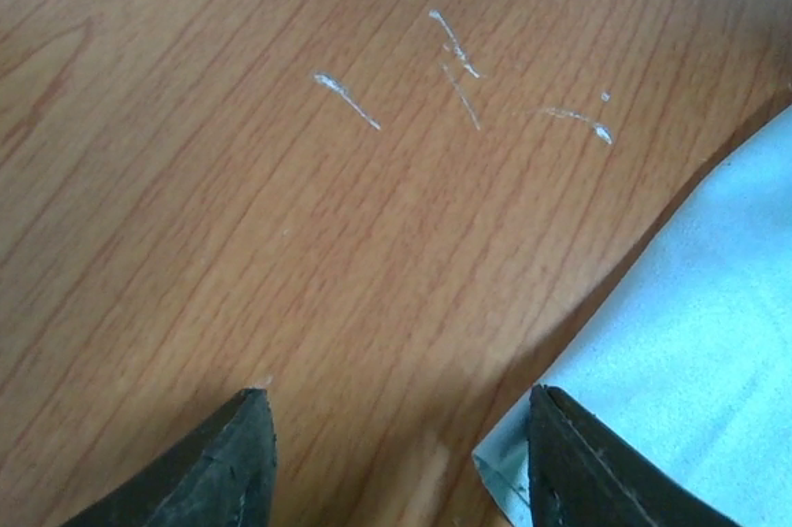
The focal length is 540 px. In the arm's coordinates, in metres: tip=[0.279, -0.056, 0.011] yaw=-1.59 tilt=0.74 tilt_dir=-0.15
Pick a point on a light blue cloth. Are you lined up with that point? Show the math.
Light blue cloth: at (703, 362)
Going straight down, the gripper lands at: (396, 421)
Offset right in the image: about 0.065 m
Offset up in the image: about 0.011 m
Image right, in the arm's axes = (cos(yaw), sin(yaw)) = (cos(-1.59), sin(-1.59)) = (-0.019, -1.000)
Image up, in the arm's axes = (-sin(yaw), cos(yaw)) = (1.000, -0.019)
Move = offset right * image right + offset up * image up = 0.065 * (-0.019, -1.000) + 0.011 * (1.000, -0.019) = (0.010, -0.065) m
Target = tip + move = (0.279, -0.056) + (0.010, -0.065) = (0.289, -0.121) m
Distance to move = sqrt(0.010^2 + (-0.065)^2) = 0.066 m
Lined up (within 0.02 m)? 0.066 >= 0.02, so no
